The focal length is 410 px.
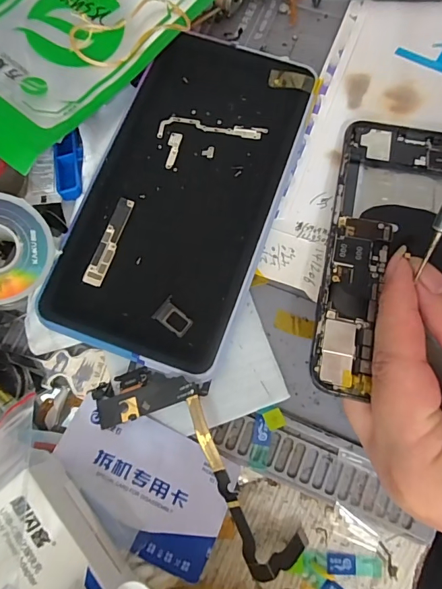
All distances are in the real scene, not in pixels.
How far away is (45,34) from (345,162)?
18.7cm

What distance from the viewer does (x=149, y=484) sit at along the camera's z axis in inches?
7.46

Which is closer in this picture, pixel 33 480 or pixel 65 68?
pixel 33 480

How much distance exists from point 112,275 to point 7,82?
11.8cm

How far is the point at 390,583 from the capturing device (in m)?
0.19

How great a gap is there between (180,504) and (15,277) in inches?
5.22

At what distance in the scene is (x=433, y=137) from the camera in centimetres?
22.9

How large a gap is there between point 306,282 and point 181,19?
173 millimetres

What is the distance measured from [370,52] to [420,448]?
0.767 ft

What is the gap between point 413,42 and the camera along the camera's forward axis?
255mm

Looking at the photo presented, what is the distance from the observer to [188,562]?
0.18 metres

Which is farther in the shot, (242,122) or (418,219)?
(242,122)

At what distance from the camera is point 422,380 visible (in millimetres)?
152

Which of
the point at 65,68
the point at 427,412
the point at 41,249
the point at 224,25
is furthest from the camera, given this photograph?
the point at 224,25

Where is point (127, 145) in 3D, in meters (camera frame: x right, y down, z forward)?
(-0.052, -0.083, 0.228)

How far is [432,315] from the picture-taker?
0.549 ft

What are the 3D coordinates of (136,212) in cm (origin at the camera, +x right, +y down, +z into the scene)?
(-4.7, -4.5, 22.4)

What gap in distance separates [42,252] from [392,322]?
0.16 metres

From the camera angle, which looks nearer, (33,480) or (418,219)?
(33,480)

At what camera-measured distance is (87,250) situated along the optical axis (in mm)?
218

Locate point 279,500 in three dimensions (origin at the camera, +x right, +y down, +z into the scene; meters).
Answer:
(0.029, 0.103, 0.203)

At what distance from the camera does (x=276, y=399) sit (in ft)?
0.67

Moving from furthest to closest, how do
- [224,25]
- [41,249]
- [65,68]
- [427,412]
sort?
1. [224,25]
2. [65,68]
3. [41,249]
4. [427,412]
